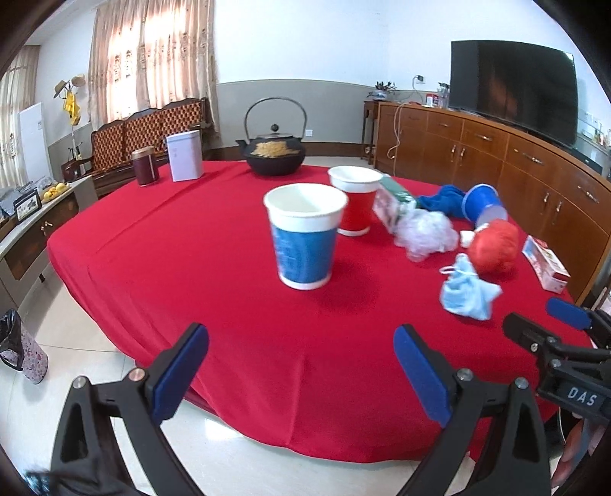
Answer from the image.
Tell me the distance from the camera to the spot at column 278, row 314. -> 8.0 inches or so.
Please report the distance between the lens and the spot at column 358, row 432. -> The spot at column 358, row 432 sits about 10.2 inches away.
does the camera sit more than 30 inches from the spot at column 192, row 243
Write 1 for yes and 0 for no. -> 0
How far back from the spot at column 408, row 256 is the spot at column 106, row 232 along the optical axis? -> The spot at column 106, row 232 is 2.7 inches farther back.
